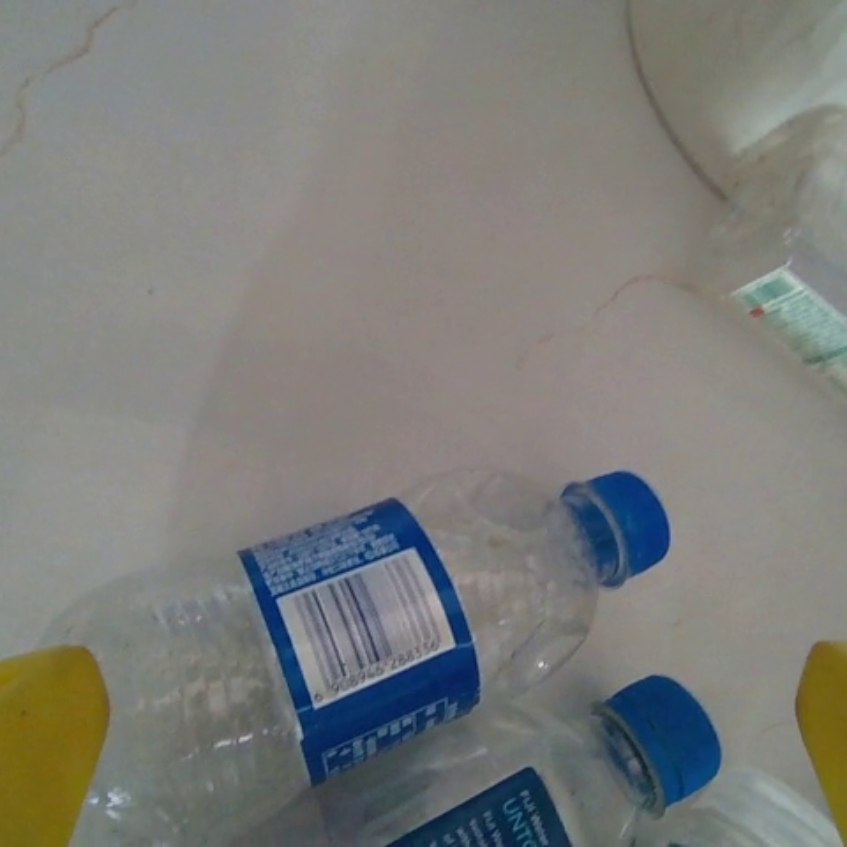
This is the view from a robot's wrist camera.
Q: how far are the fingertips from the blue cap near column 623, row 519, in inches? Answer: Looks like 4 inches.
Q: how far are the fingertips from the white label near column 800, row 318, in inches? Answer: Looks like 8 inches.
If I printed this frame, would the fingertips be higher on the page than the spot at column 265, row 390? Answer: No.
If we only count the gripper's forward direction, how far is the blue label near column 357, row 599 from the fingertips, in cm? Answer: About 5 centimetres along the axis.
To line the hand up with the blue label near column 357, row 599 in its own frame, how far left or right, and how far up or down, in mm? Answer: Go 20 millimetres left and 28 millimetres down.
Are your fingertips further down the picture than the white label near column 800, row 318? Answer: Yes.
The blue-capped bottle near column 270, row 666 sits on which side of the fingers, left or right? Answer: Hmm, left.
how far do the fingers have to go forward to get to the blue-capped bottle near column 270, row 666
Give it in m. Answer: Still 0.04 metres.
